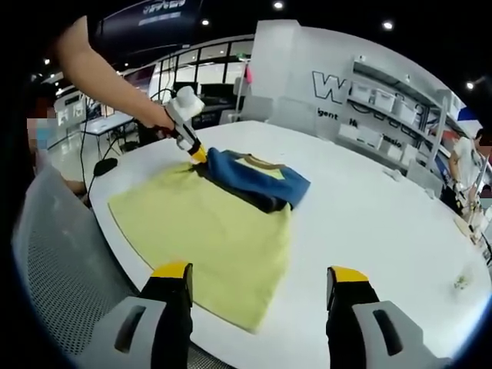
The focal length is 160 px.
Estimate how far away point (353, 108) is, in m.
2.026
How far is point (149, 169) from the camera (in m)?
0.393
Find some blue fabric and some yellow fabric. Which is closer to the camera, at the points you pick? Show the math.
Blue fabric: pixel (226, 171), depth ≈ 38.8 cm
Yellow fabric: pixel (177, 218), depth ≈ 26.2 cm
Depths: 26.2 < 38.8
Answer: yellow fabric
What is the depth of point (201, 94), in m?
3.385
